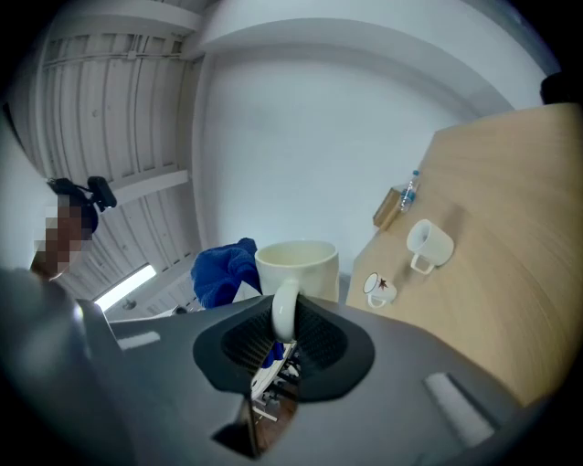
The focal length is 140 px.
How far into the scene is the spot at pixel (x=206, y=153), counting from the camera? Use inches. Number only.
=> 44.9
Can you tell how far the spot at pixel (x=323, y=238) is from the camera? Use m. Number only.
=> 1.064
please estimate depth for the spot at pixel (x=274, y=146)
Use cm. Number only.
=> 86.9
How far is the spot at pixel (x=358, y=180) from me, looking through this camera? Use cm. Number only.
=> 76.0
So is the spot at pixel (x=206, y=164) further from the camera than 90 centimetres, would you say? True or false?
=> true
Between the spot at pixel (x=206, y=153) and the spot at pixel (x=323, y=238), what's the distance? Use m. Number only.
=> 1.406
